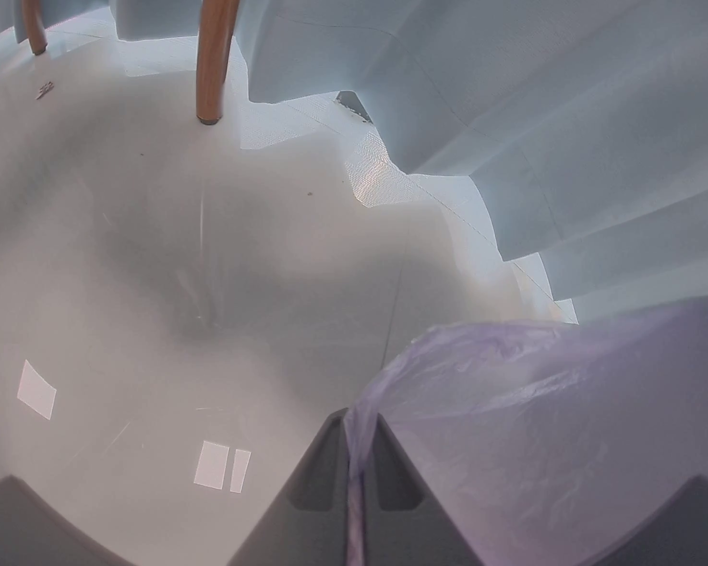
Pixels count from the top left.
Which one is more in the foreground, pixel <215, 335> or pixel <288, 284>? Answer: pixel <215, 335>
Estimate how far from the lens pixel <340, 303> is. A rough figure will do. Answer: about 22 centimeters
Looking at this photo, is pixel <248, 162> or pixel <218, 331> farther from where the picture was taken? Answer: pixel <248, 162>
